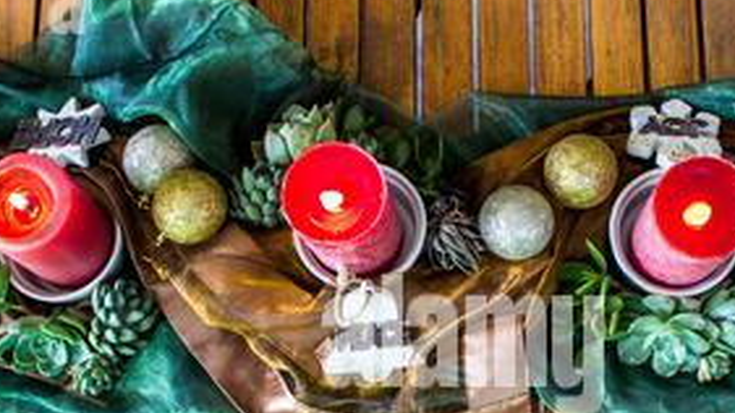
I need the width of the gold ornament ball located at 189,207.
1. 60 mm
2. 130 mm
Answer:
1. 60 mm
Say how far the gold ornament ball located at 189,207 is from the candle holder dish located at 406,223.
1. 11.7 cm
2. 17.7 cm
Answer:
2. 17.7 cm
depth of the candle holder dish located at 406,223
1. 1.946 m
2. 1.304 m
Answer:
2. 1.304 m
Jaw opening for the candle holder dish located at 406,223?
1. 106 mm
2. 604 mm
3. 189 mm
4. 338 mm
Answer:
1. 106 mm
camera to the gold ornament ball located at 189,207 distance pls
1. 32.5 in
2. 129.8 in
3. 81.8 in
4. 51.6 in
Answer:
4. 51.6 in
